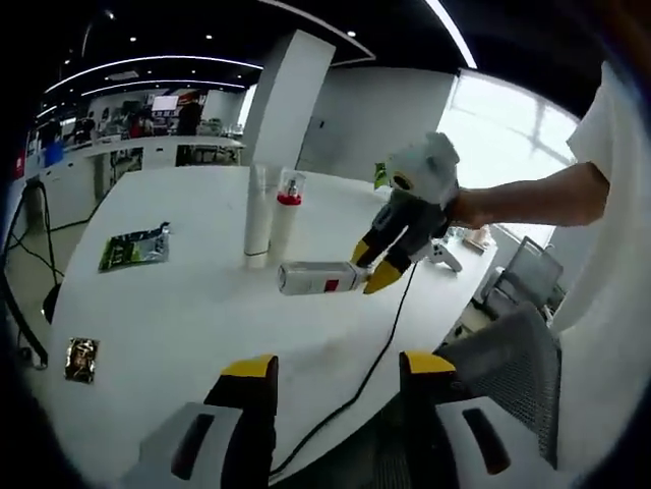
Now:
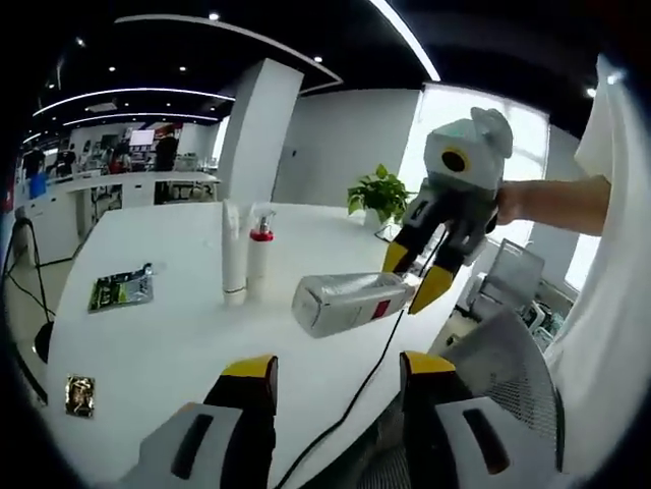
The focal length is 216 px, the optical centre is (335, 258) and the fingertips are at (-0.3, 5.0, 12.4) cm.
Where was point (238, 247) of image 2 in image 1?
[264, 209]
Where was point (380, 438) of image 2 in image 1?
[393, 421]
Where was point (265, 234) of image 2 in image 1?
[294, 198]
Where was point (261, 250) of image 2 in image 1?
[287, 215]
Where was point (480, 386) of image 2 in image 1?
[487, 382]
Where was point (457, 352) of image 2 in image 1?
[467, 347]
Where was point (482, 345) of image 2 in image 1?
[491, 344]
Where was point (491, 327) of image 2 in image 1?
[500, 328]
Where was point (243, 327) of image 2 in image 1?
[262, 291]
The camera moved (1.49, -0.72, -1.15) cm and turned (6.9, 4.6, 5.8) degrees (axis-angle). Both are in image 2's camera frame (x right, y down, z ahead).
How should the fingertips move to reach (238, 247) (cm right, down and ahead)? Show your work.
In image 1: (264, 209)
Lens distortion: small
With the camera's turn undone = (264, 209) rotated by (-6.9, -4.6, -5.8) degrees = (242, 243)
Shift in x = 242 - 238 = 4 px, too small to triangulate
Depth by eye: about 30.5 cm
Right of the camera: about -14.9 cm
Down from the camera: about -1.7 cm
From the fingertips = (right, down, depth) - fingertips = (-14.9, -1.7, 30.5) - (-0.3, 5.0, 12.4) = (-14.6, -6.7, 18.1) cm
If I closed now, would that point be between the fingertips? no
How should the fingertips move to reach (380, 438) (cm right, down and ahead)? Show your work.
In image 1: (393, 421)
Lens distortion: too large to triangulate
Depth by eye: about 18.5 cm
Right of the camera: about 5.4 cm
Down from the camera: about 21.4 cm
From the fingertips = (right, down, depth) - fingertips = (5.4, 21.4, 18.5) - (-0.3, 5.0, 12.4) = (5.7, 16.4, 6.1) cm
If I closed now, would that point be between the fingertips? no
